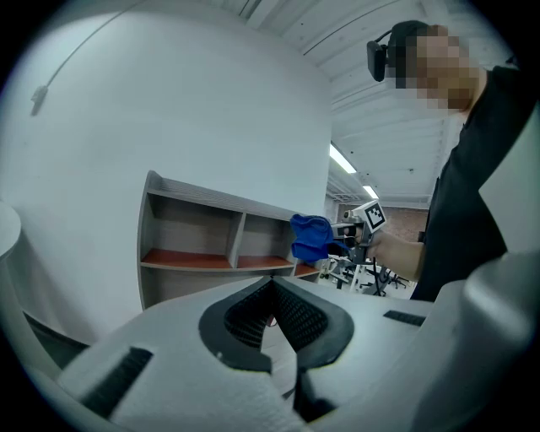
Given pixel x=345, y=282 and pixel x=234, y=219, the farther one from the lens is pixel x=345, y=282.
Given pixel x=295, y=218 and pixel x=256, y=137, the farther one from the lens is pixel x=256, y=137.
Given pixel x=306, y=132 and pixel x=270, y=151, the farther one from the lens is pixel x=306, y=132.
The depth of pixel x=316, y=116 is 0.856 metres.
